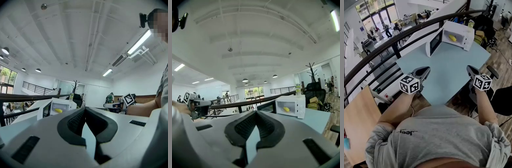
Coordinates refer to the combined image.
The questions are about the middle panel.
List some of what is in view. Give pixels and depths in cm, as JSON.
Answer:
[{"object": "corn", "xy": [286, 109], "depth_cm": 62.5}]

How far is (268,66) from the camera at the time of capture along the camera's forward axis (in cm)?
460.7

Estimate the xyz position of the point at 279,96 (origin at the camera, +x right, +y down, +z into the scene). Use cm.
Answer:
(50.6, 25.4, 98.3)

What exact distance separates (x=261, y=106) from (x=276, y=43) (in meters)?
3.206

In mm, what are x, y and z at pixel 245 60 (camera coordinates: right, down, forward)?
(-781, -1790, 3533)

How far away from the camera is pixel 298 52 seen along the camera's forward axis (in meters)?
2.757

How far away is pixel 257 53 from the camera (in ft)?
9.799

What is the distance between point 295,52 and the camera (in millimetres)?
2869

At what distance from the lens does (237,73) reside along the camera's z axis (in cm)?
515.4

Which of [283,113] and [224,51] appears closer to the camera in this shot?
[283,113]

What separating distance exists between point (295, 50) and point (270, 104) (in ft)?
13.998

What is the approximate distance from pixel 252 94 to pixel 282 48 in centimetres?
653.7

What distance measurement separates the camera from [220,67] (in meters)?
3.398

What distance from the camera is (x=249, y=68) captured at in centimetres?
464.3

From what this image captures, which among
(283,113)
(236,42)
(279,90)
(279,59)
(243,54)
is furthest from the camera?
(279,90)

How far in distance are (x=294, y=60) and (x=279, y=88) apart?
11.969 ft

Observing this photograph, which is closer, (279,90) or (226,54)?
(226,54)

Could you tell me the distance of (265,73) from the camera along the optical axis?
6.119 m
